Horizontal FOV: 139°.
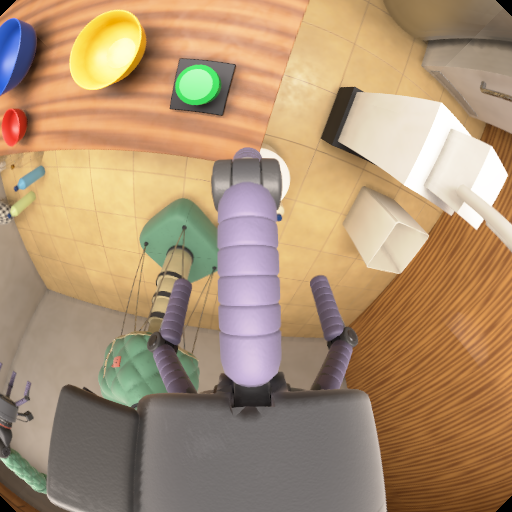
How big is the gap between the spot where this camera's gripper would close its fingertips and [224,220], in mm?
89

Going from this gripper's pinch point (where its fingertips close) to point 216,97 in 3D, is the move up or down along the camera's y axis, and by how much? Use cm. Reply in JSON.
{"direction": "up", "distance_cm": 24.1}

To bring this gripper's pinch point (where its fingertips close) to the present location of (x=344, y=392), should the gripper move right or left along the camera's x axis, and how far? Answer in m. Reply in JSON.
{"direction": "right", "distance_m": 0.025}

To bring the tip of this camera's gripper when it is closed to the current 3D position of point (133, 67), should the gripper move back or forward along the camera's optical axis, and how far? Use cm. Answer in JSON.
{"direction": "forward", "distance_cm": 5.2}

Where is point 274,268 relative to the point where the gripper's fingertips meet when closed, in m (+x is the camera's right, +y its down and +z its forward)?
(0.008, 0.005, -0.090)

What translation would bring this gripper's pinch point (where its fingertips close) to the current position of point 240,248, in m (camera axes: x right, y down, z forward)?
(0.001, 0.001, -0.092)

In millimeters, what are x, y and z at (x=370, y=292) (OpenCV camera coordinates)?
(1172, 374, 1927)

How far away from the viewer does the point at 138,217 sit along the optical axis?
1273 mm

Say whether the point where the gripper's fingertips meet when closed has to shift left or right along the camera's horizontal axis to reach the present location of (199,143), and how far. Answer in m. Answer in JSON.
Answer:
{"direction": "left", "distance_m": 0.093}

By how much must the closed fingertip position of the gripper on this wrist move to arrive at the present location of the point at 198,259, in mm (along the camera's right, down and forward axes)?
(-353, 25, 1146)

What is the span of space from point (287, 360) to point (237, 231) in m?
2.483

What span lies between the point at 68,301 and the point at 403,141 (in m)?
3.195

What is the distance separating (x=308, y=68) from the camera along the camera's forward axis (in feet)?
2.395

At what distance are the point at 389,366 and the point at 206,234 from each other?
200.0 centimetres

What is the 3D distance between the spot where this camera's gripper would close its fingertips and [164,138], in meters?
0.310

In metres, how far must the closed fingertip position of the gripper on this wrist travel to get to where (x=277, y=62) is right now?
0.316

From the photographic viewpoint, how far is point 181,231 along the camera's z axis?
113.5 centimetres

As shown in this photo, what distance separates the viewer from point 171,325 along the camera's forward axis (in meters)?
0.117

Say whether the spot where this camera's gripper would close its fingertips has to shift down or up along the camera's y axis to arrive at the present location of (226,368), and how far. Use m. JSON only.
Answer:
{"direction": "down", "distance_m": 0.027}

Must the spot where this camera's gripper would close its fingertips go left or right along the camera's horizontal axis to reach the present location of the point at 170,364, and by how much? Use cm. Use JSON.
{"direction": "left", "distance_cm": 4.1}
